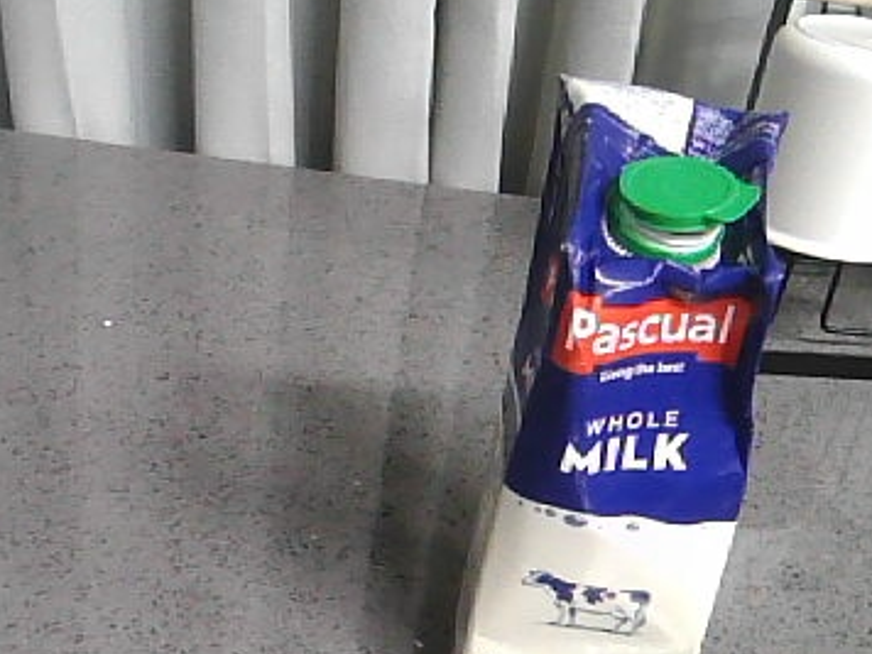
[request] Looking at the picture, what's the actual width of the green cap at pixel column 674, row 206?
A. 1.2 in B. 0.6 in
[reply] A
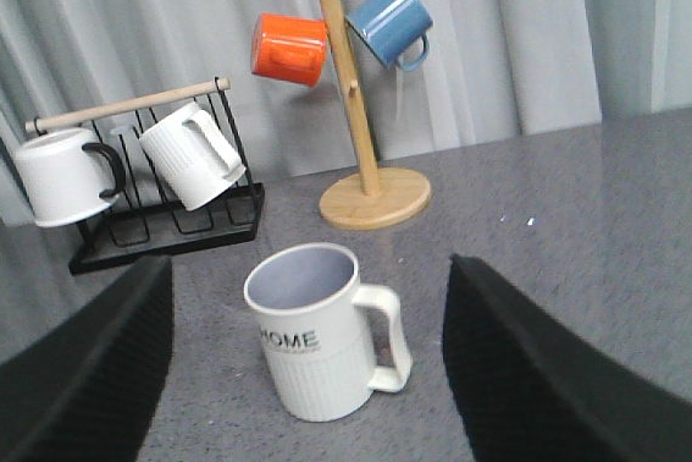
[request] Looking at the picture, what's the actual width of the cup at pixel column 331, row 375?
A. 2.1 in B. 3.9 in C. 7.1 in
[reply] B
